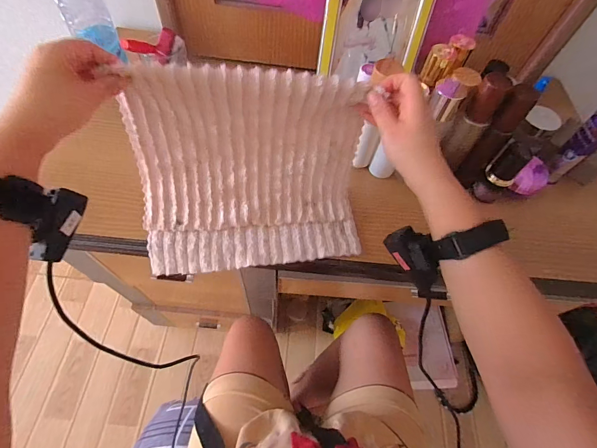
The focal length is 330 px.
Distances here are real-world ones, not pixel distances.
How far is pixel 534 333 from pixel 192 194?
42.2 centimetres

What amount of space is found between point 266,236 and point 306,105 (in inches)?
7.39

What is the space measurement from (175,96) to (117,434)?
39.74 inches

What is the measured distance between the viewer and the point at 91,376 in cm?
98.3

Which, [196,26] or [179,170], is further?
[196,26]

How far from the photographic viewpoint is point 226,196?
469mm

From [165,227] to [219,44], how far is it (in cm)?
38.7

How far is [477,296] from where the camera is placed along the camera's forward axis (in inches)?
12.32

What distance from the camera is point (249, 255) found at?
0.457 metres

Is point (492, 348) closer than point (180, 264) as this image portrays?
Yes

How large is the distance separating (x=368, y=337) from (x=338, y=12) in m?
0.592

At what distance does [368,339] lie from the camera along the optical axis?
25.71 inches

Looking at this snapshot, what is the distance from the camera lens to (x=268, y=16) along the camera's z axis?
22.88 inches

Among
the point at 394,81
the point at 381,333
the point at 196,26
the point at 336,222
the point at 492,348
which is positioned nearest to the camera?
the point at 492,348

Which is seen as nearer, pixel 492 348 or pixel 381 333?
pixel 492 348

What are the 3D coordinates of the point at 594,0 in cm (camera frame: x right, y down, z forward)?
(45.9, -34.6, 50.5)

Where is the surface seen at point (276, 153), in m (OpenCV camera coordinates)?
(-0.030, -0.097, 0.449)

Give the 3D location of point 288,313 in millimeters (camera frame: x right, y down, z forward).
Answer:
(-33, 300, 1098)

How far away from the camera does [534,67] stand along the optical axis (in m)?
0.598

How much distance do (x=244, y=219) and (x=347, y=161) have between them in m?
0.172

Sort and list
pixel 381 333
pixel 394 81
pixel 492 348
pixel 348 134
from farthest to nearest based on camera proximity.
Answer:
pixel 381 333 > pixel 348 134 > pixel 394 81 > pixel 492 348

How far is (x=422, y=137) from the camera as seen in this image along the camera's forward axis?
33.0 cm

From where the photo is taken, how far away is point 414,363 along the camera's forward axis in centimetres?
98.9
